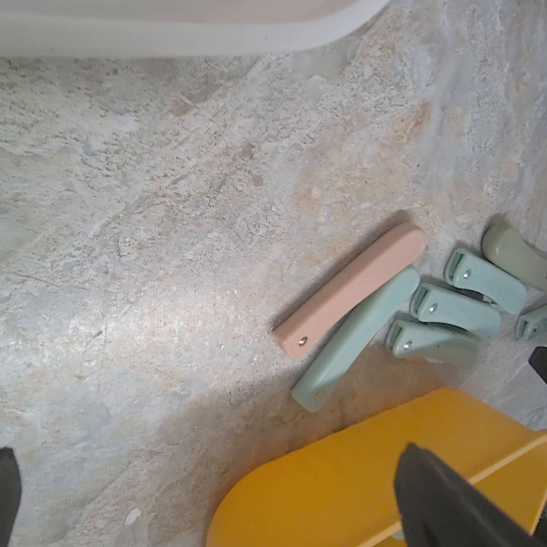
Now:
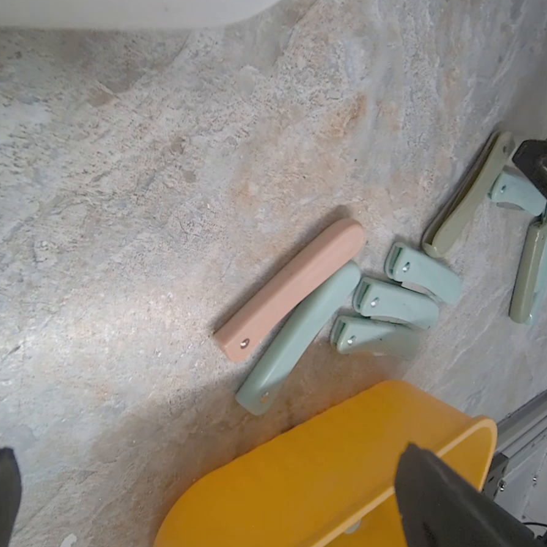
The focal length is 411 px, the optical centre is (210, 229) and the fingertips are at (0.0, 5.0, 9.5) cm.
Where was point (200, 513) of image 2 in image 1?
[252, 502]
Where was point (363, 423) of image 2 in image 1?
[415, 429]
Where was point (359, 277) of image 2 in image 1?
[418, 282]
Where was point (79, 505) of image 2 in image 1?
[144, 482]
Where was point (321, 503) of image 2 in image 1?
[375, 502]
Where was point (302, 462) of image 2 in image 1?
[352, 462]
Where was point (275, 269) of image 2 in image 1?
[334, 271]
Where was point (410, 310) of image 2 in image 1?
[469, 318]
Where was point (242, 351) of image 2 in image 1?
[300, 349]
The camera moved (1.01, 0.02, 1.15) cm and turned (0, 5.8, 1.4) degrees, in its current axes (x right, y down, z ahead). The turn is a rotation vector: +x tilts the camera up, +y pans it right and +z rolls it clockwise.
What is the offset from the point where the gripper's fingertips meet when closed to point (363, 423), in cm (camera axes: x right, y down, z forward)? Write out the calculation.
Match in image 1: (415, 429)
Lens distortion: small
With the camera's turn undone = (415, 429) rotated by (0, -5.8, -1.4) degrees = (370, 416)
Parallax in x = 370 - 363 = 7 px, too small to triangulate
Estimated depth ≈ 24.6 cm
Right of the camera ≈ 9.2 cm
Down from the camera ≈ 10.8 cm
From the fingertips = (right, down, depth) - fingertips = (9.2, 10.8, 24.6) - (0.0, 5.0, 9.5) = (9.2, 5.8, 15.1) cm
Between the fingers? no
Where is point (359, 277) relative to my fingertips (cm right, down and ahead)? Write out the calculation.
Match in image 1: (418, 282)
Lens distortion: small
With the camera's turn undone = (418, 282) rotated by (0, -5.8, -1.4) degrees = (369, 275)
Parallax in x = 369 - 359 = 10 px
Pixels from centre = 369 - 210 = 159 px
Depth = (focal length · move right - pixels from centre · move ahead) / parallax = (411 · 1.01 - 159 · 1.15) / 10 = (415.11 - 182.85) / 10 = 232.26 / 10 = 23.2 cm
Right of the camera ≈ 8.5 cm
Down from the camera ≈ 2.5 cm
From the fingertips = (right, down, depth) - fingertips = (8.5, 2.5, 23.2) - (0.0, 5.0, 9.5) = (8.5, -2.5, 13.7) cm
Between the fingers? no
